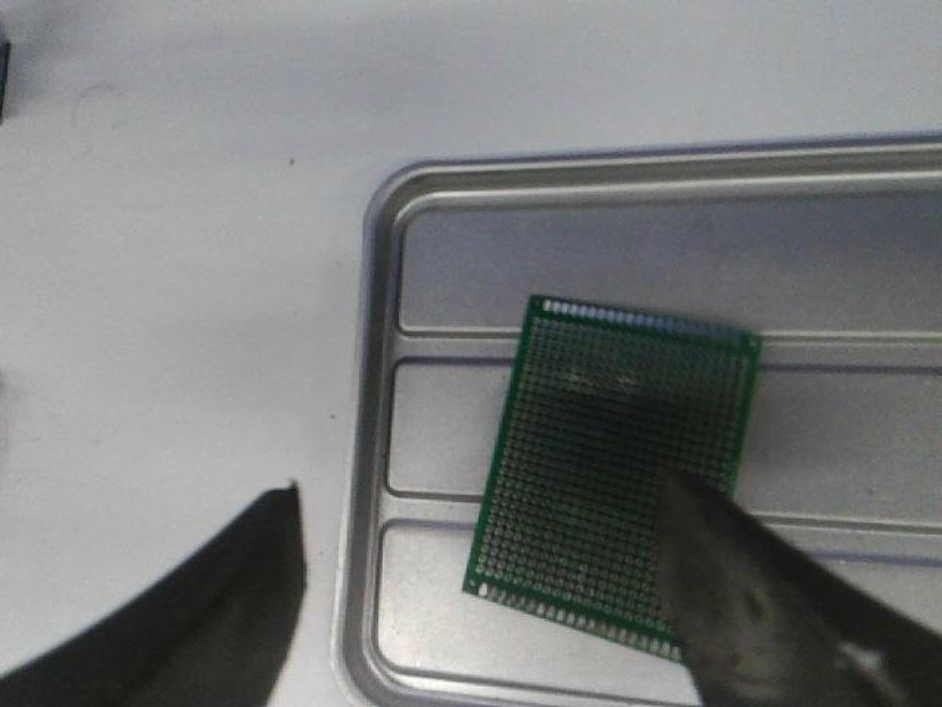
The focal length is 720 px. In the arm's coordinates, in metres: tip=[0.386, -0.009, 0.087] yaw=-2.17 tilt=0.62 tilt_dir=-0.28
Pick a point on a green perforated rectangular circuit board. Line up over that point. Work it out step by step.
Green perforated rectangular circuit board: pixel (618, 464)
Spot straight below the gripper: (549, 523)
Gap right in the image ≈ 0.019 m
Gap up in the image ≈ 0.014 m
Image right, in the arm's axes = (cos(yaw), sin(yaw)) = (cos(-2.17), sin(-2.17)) = (-0.564, -0.826)
Image up, in the arm's axes = (-sin(yaw), cos(yaw)) = (0.826, -0.564)
Move = gap right × image right + gap up × image up = 0.019 × (-0.564, -0.826) + 0.014 × (0.826, -0.564) = (0.001, -0.024) m
Target = tip + move = (0.386, -0.009) + (0.001, -0.024) = (0.387, -0.033) m
Length of the move = √(0.001² + (-0.024)²) = 0.024 m
Lined up before moving (within 0.02 m)? 0.024 ≥ 0.02, so no
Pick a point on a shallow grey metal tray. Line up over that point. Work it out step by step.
Shallow grey metal tray: pixel (386, 442)
Spot straight below the gripper: (549, 523)
Gap right in the image ≈ -0.045 m
Gap up in the image ≈ 0.023 m
Image right, in the arm's axes = (cos(yaw), sin(yaw)) = (cos(-2.17), sin(-2.17)) = (-0.564, -0.826)
Image up, in the arm's axes = (-sin(yaw), cos(yaw)) = (0.826, -0.564)
Move = gap right × image right + gap up × image up = -0.045 × (-0.564, -0.826) + 0.023 × (0.826, -0.564) = (0.044, 0.024) m
Target = tip + move = (0.386, -0.009) + (0.044, 0.024) = (0.430, 0.015) m
Length of the move = √(0.044² + 0.024²) = 0.050 m
Lined up before moving (within 0.02 m)? 0.050 ≥ 0.02, so no
